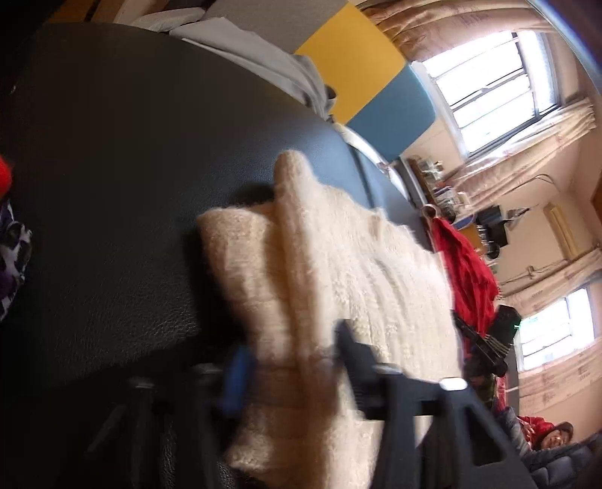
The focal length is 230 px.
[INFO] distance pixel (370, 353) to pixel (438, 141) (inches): 68.8
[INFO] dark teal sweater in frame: No.
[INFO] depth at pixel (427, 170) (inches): 51.8
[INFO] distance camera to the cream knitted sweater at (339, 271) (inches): 5.7
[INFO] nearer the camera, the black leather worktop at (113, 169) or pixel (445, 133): black leather worktop at (113, 169)
